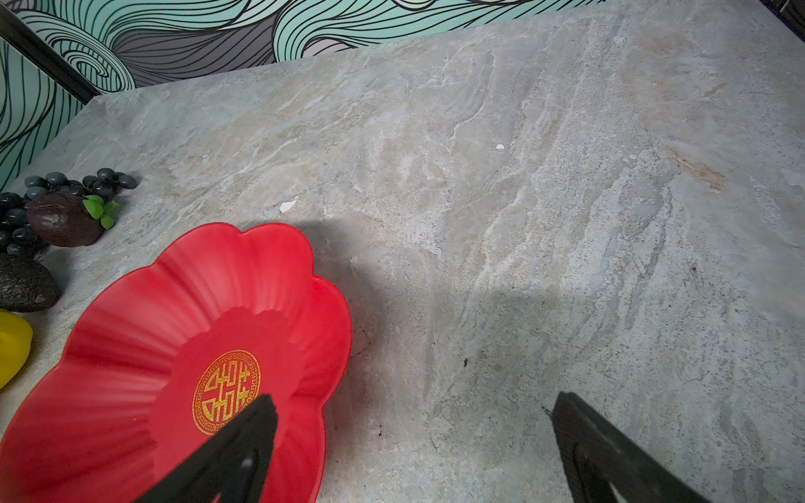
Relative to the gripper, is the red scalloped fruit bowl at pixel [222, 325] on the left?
Yes
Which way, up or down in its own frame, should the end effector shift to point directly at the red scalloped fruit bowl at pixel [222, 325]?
It's down in the gripper's frame.
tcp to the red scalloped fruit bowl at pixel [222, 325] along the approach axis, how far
Estimated 14 cm.
